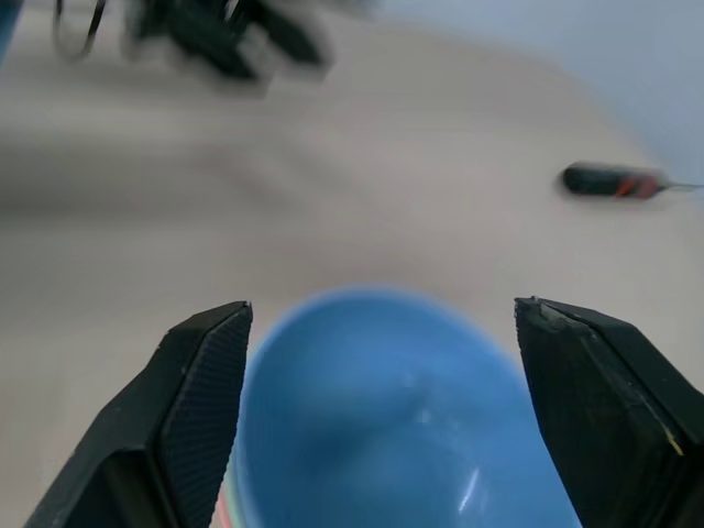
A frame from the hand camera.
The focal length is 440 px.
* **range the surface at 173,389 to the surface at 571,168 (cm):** 51.4
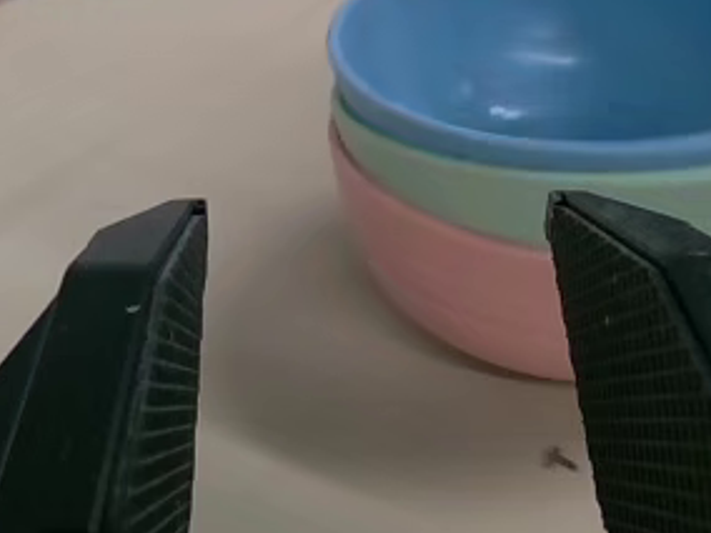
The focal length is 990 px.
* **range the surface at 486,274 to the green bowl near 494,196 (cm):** 2.3
